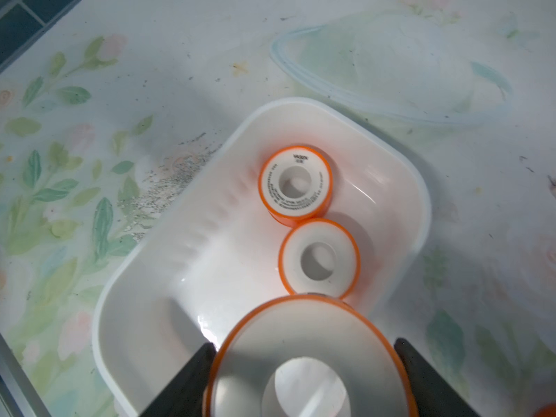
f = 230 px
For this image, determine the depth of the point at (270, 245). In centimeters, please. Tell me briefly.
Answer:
Somewhere near 23.6 centimeters.
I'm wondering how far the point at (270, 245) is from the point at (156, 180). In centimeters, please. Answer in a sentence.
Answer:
It comes to 15.6 centimeters.
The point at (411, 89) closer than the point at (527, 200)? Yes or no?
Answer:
no
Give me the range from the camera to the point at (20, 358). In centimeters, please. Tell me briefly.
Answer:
Around 25.6 centimeters.
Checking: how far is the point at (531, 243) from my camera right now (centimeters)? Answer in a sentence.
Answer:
That's 19.4 centimeters.
